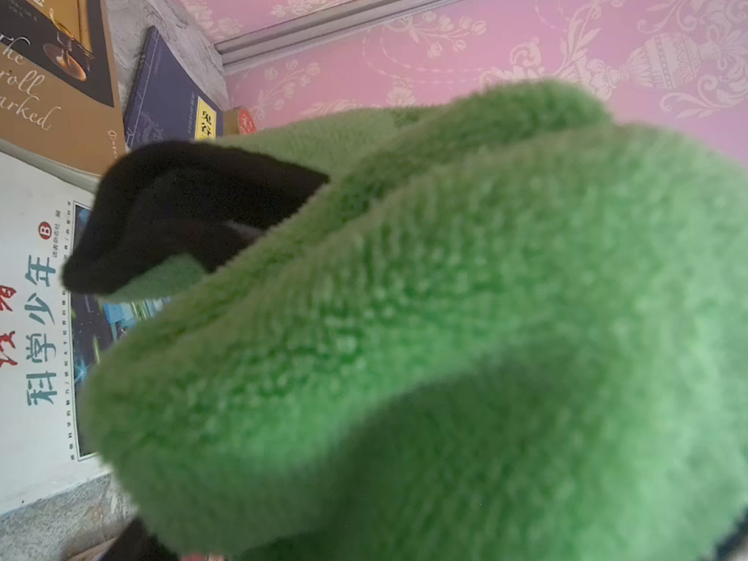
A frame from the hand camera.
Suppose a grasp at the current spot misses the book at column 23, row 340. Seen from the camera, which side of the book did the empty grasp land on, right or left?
right
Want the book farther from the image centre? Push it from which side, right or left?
right
